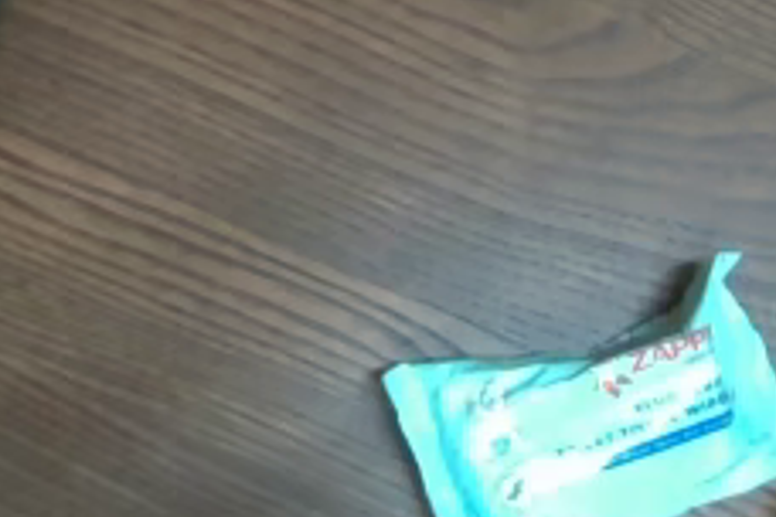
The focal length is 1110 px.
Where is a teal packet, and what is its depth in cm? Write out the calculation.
Position in the image: (573, 450)
Edge pixels: (430, 495), (770, 366)
Apparent span = sqrt((770 - 430)^2 + (495 - 366)^2) = 364 px
Real span ≈ 12.3 cm
Depth = focal length * real span / apparent span = 1110 * 12.3 / 364 = 37.5 cm
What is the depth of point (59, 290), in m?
0.37
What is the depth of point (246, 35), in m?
0.38
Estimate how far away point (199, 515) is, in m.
0.37
